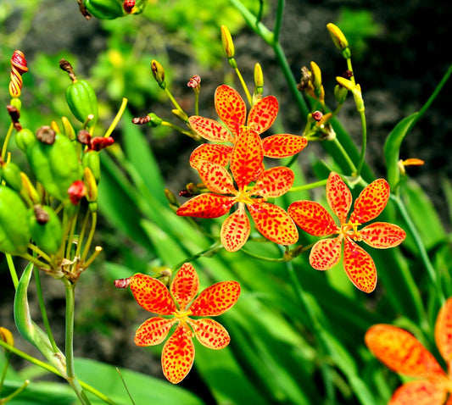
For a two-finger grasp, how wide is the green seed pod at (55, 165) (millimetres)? 22 millimetres
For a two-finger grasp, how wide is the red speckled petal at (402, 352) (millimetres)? 14 millimetres
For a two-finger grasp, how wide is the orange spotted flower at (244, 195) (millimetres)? 51 millimetres
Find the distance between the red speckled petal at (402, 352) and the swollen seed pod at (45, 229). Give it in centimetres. 13.3 centimetres
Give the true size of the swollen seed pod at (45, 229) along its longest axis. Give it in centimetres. 1.9 centimetres
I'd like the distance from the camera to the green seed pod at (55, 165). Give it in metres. 0.275 metres
